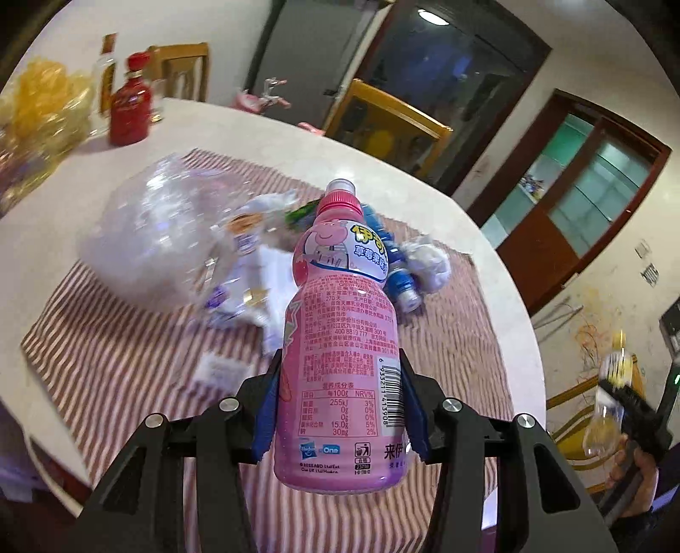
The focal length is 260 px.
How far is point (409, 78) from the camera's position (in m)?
1.87

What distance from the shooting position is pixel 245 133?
500 millimetres

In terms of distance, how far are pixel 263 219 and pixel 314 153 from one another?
37.6 cm

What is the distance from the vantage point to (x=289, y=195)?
32.8 cm

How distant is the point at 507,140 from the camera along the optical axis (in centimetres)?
201.2

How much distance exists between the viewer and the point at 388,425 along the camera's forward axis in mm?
80

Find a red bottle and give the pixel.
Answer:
(130, 106)

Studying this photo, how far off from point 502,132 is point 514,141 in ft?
0.59

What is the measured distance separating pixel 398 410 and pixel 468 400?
267 millimetres

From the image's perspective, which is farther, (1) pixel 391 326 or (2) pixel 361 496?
(2) pixel 361 496

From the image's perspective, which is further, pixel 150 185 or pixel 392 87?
pixel 392 87

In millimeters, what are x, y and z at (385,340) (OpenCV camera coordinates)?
(18, 20, 98)

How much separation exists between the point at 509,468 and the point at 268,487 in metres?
0.18

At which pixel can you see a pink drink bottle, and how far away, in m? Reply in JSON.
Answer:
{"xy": [340, 336], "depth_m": 0.092}

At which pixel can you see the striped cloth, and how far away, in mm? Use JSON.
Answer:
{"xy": [128, 353], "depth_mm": 168}

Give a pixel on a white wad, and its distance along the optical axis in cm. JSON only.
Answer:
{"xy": [429, 260], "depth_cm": 32.1}

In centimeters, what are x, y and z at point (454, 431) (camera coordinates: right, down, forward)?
(3.4, 4.3, 6.4)

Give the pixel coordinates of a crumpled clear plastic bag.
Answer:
(153, 234)

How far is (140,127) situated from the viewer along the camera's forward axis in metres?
0.33

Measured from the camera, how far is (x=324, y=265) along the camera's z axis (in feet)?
0.38

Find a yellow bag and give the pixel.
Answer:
(47, 111)

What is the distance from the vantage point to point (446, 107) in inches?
82.21

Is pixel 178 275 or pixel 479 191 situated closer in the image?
pixel 178 275
